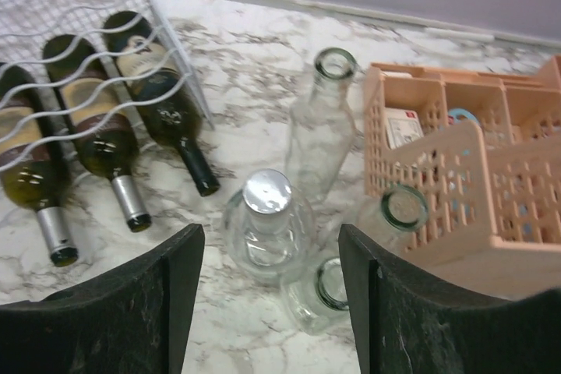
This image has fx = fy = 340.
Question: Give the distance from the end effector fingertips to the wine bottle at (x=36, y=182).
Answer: 38.4 centimetres

